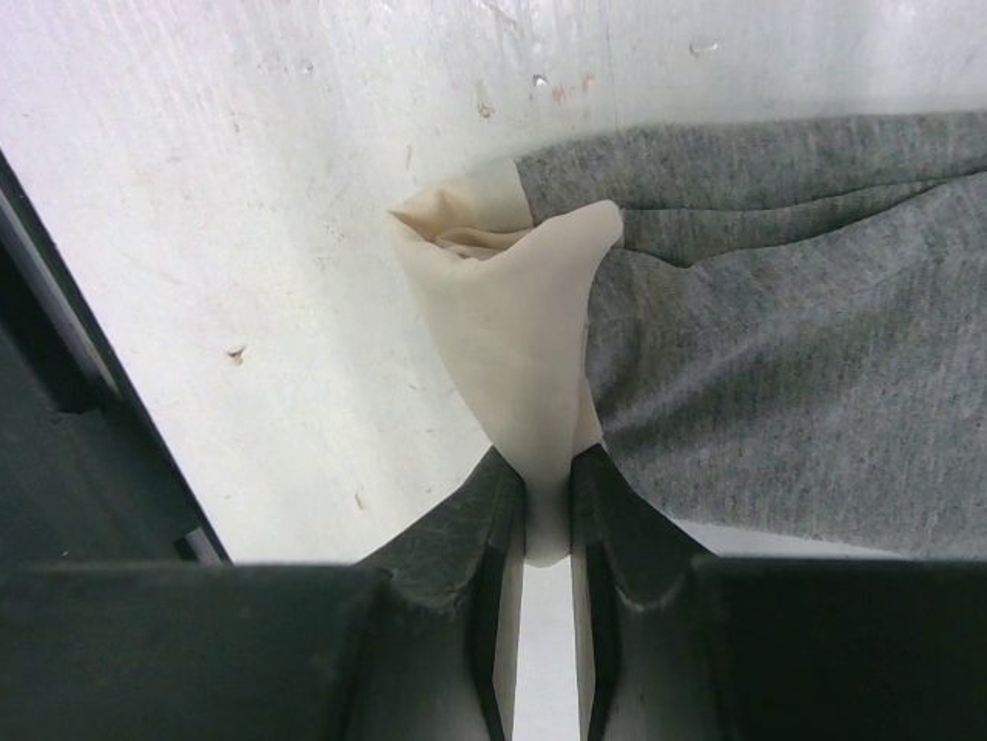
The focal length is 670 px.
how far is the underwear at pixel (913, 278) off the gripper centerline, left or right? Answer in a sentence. That's 2.5 inches to the right.
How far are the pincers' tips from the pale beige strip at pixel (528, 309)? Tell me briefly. About 2.2 inches.
